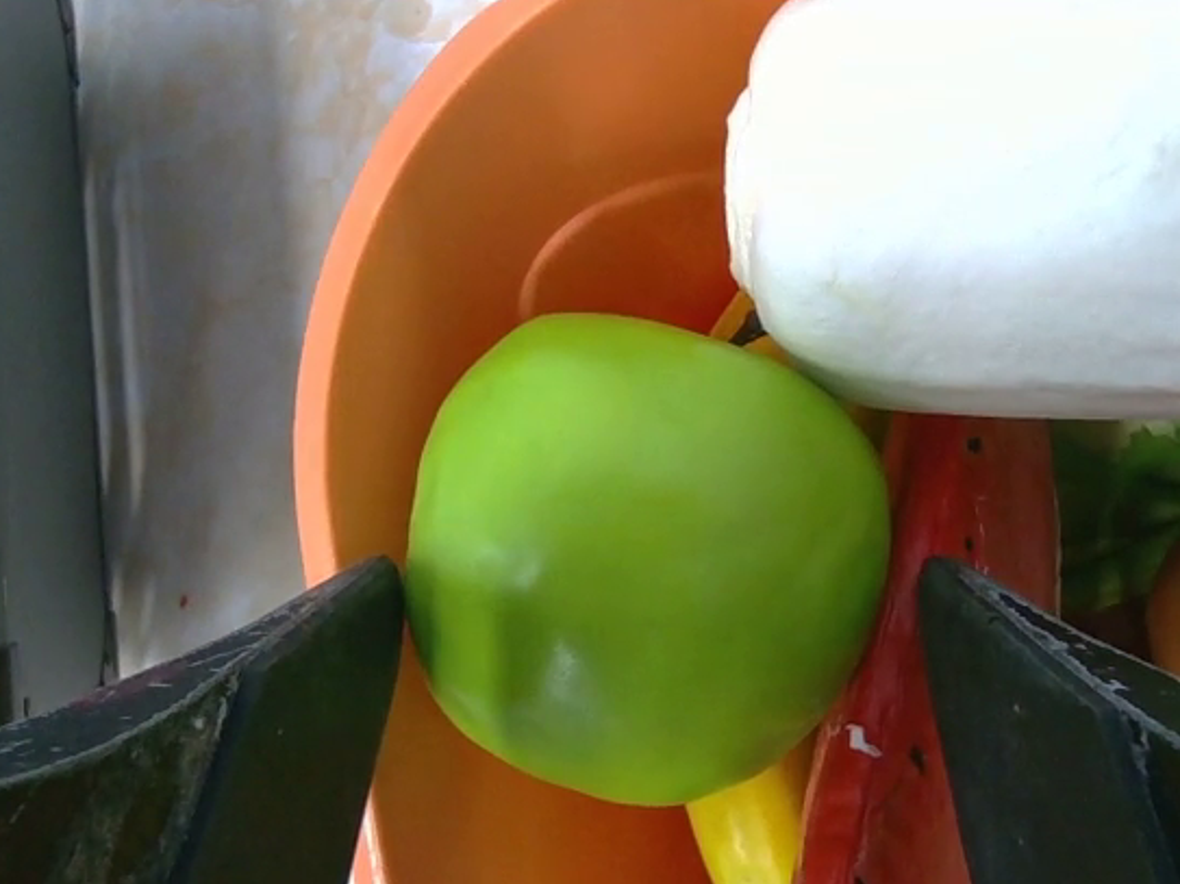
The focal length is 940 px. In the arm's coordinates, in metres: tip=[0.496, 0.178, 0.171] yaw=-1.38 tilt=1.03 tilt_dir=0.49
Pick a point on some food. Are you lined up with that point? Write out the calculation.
Food: pixel (648, 522)
Going straight down, the gripper lands at: (660, 572)
Error right in the image ≈ 0.010 m
Error up in the image ≈ 0.008 m
Image right, in the arm's axes = (cos(yaw), sin(yaw)) = (cos(-1.38), sin(-1.38)) = (0.190, -0.982)
Image up, in the arm's axes = (-sin(yaw), cos(yaw)) = (0.982, 0.190)
Move = error right * image right + error up * image up = 0.010 * (0.190, -0.982) + 0.008 * (0.982, 0.190) = (0.010, -0.008) m
Goal = tip + move = (0.496, 0.178) + (0.010, -0.008) = (0.506, 0.170) m
Length of the move = sqrt(0.010^2 + (-0.008)^2) = 0.013 m
Lined up (within 0.02 m)? 0.013 < 0.02, so yes
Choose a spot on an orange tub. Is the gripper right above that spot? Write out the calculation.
Orange tub: pixel (540, 174)
Going straight down, the gripper lands at: (660, 572)
Error right in the image ≈ -0.024 m
Error up in the image ≈ 0.069 m
Image right, in the arm's axes = (cos(yaw), sin(yaw)) = (cos(-1.38), sin(-1.38)) = (0.190, -0.982)
Image up, in the arm's axes = (-sin(yaw), cos(yaw)) = (0.982, 0.190)
Move = error right * image right + error up * image up = -0.024 * (0.190, -0.982) + 0.069 * (0.982, 0.190) = (0.063, 0.037) m
Goal = tip + move = (0.496, 0.178) + (0.063, 0.037) = (0.559, 0.215) m
Length of the move = sqrt(0.063^2 + 0.037^2) = 0.073 m
Lined up (within 0.02 m)? 0.073 >= 0.02, so no
